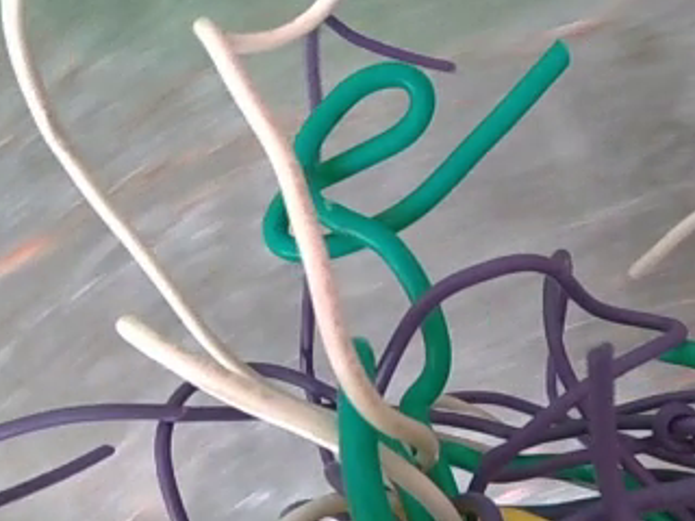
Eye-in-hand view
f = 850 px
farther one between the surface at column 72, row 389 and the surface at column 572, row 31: surface at column 72, row 389
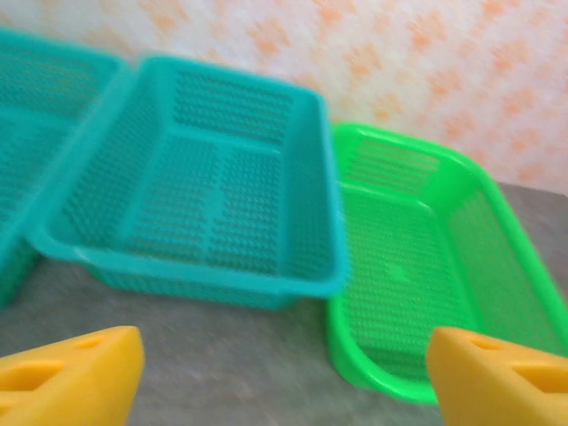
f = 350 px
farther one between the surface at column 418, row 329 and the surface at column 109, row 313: surface at column 418, row 329
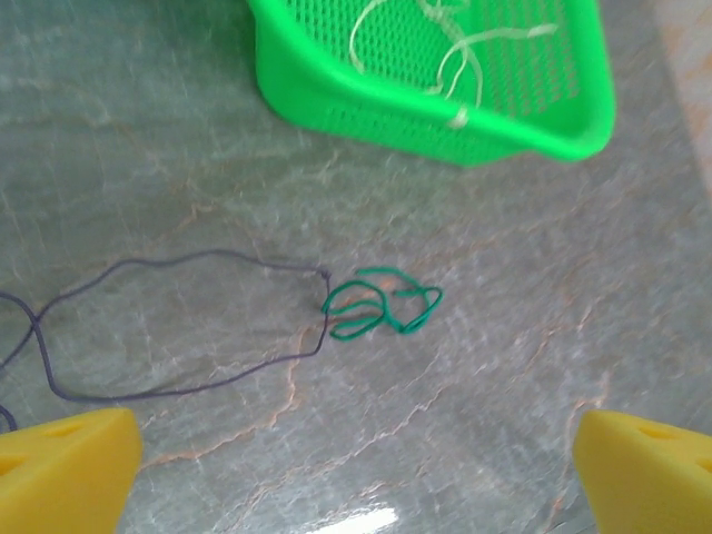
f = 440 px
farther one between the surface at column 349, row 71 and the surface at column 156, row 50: surface at column 156, row 50
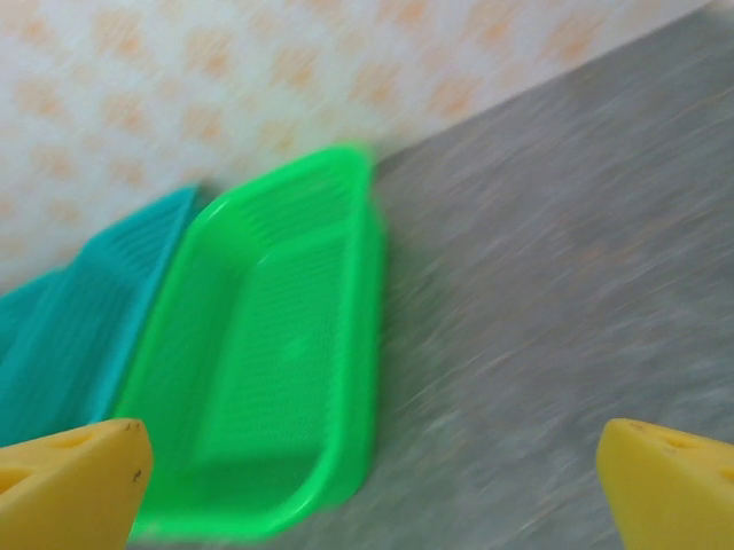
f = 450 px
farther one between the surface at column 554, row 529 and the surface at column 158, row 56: surface at column 158, row 56
